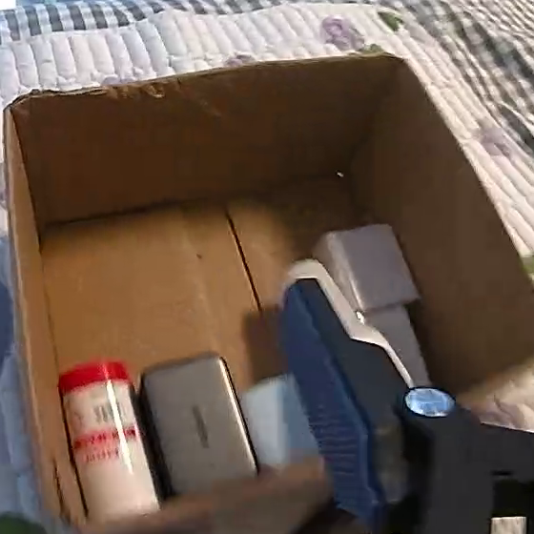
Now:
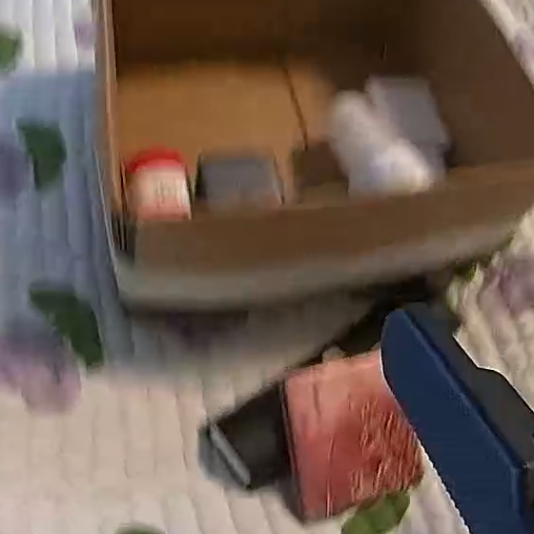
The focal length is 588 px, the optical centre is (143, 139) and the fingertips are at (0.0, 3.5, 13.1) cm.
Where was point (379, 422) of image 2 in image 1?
out of view
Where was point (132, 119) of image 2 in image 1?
[63, 311]
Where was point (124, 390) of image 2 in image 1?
out of view
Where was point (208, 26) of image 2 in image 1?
[142, 184]
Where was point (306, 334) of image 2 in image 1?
[268, 528]
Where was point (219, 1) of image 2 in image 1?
[151, 155]
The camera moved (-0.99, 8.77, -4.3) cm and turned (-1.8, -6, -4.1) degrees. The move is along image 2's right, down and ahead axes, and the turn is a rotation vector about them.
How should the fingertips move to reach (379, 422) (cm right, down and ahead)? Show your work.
Match in image 1: out of view, so can't triangulate
Depth by eye ≈ 23.2 cm
Right of the camera ≈ 10.8 cm
Down from the camera ≈ 13.0 cm
From the fingertips = (right, down, depth) - fingertips = (10.8, 13.0, 23.2) - (0.0, 3.5, 13.1) = (10.8, 9.5, 10.1) cm
Would closing now pinch that exact spot? no
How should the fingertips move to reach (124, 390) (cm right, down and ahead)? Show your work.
Match in image 1: out of view, so can't triangulate
Depth by eye ≈ 25.2 cm
Right of the camera ≈ -0.9 cm
Down from the camera ≈ 11.5 cm
From the fingertips = (right, down, depth) - fingertips = (-0.9, 11.5, 25.2) - (0.0, 3.5, 13.1) = (-0.9, 8.0, 12.1) cm
Would closing now pinch that exact spot? no
